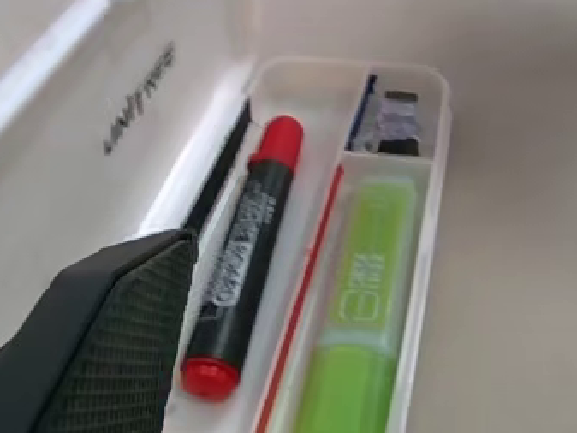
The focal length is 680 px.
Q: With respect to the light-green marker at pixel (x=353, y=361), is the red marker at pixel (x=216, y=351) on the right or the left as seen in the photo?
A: Left
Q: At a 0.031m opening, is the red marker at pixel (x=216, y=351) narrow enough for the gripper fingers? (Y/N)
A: Y
